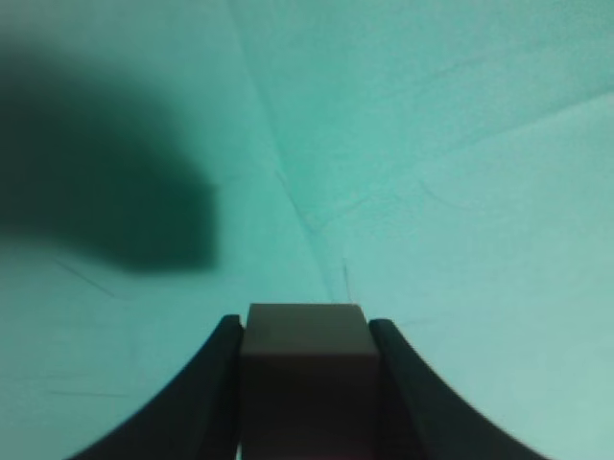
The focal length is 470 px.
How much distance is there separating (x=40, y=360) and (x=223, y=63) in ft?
0.43

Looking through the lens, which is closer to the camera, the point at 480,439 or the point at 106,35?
the point at 480,439

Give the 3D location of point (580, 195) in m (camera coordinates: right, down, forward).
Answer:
(0.114, -0.007, 0.200)

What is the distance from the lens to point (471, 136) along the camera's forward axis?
188 millimetres

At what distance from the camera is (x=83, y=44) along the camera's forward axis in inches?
6.37

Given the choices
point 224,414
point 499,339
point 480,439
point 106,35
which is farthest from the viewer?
point 499,339

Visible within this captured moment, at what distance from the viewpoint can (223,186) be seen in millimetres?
177

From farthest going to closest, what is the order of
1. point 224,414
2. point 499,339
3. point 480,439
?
point 499,339 > point 224,414 > point 480,439

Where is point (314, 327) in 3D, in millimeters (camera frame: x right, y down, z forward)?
(1, 28, 115)

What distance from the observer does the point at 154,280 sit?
0.18 meters

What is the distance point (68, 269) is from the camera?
0.571 ft

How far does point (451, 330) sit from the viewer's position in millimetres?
202

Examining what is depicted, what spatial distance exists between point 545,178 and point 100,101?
0.17 m

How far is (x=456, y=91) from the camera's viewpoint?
184mm

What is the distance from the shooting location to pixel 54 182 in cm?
16.8

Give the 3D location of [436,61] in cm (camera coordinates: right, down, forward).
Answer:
(4.8, -5.8, 18.1)

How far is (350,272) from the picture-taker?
0.19 meters

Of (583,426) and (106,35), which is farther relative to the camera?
(583,426)

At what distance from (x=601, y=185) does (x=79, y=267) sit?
0.695 feet

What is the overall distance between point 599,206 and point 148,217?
185 mm

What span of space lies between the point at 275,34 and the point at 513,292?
0.472ft

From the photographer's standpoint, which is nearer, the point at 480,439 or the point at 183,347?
the point at 480,439
